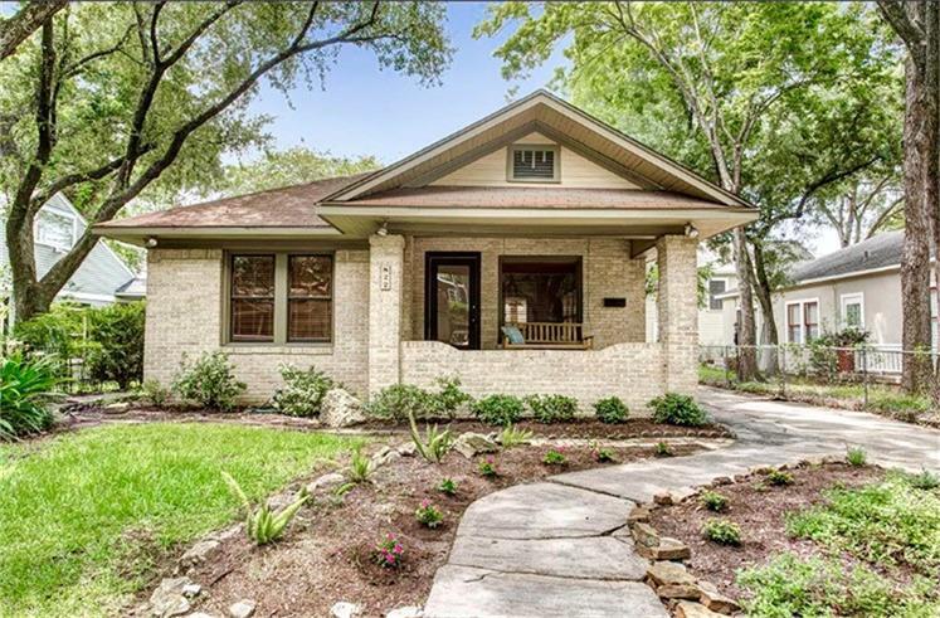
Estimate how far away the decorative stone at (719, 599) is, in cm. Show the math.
Endpoints: (698, 582), (738, 611)
Physical span ≈ 27.1 cm
Span in the image = √((738 - 698)² + (611 - 582)²) = 49 px
Focal length ≈ 530 px
Depth = focal length · physical span / span in the image = 530 · 27.1 / 49 = 293.1 cm
